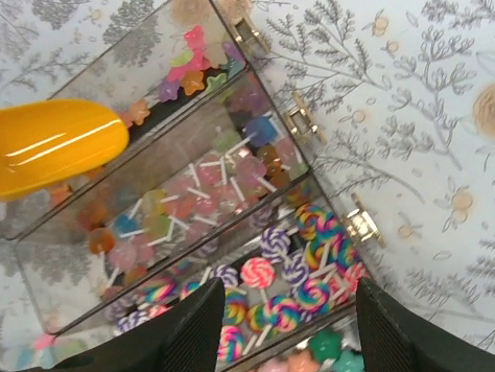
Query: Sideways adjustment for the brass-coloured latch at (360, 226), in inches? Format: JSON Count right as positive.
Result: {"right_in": 1.9}
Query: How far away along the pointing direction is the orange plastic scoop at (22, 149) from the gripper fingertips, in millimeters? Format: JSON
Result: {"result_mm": 143}
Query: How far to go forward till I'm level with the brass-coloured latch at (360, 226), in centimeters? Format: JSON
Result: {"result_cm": 10.6}
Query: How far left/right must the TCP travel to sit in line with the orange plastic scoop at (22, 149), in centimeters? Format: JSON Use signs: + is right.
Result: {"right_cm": -18.6}
